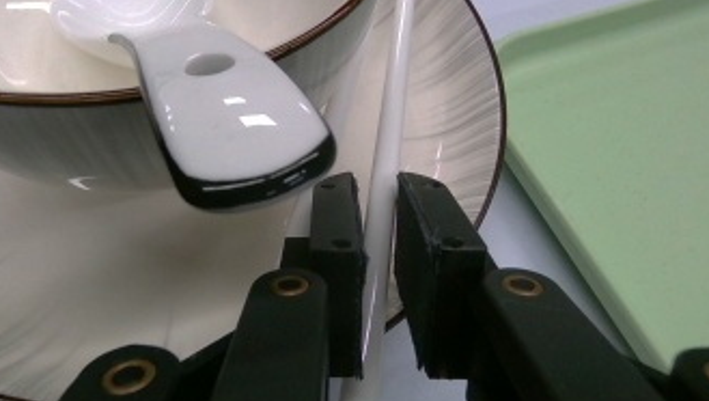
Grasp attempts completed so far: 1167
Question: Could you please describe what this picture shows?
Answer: A black gripper is positioned around a thin white stick over a pale, brown-rimmed plate, with a bowl and a white spoon on the left and a light green tray on the right.

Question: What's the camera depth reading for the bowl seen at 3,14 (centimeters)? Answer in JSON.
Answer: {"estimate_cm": 11.4}

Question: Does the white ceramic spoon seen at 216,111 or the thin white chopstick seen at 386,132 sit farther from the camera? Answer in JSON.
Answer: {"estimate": "thin white chopstick"}

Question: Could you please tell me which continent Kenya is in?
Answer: Kenya is in Africa.

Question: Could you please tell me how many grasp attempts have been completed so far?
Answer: 1167 grasp attempts

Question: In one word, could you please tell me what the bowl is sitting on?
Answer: Plate

